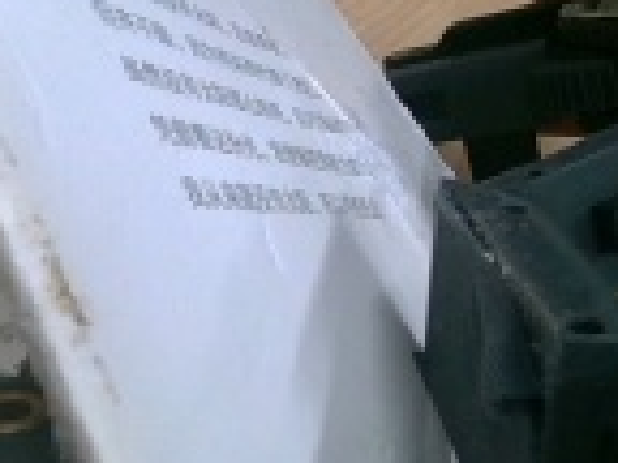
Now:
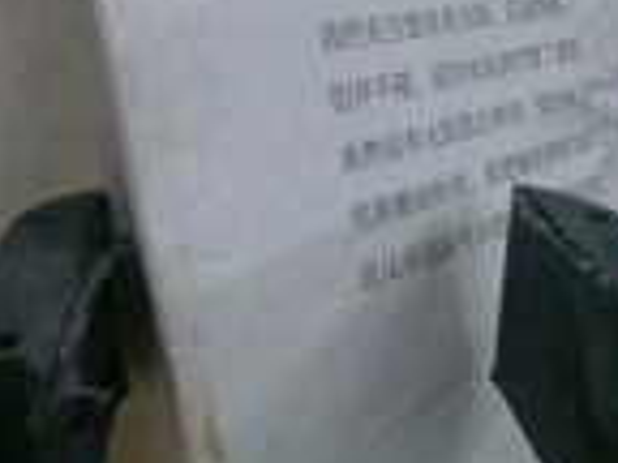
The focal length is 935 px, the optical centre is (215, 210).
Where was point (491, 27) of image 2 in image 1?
moved
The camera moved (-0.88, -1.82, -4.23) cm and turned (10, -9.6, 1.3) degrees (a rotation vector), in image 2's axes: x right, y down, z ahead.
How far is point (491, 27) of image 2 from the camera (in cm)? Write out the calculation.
In image 1: it moved, so can't triangulate
Depth by eye ≈ 11.4 cm
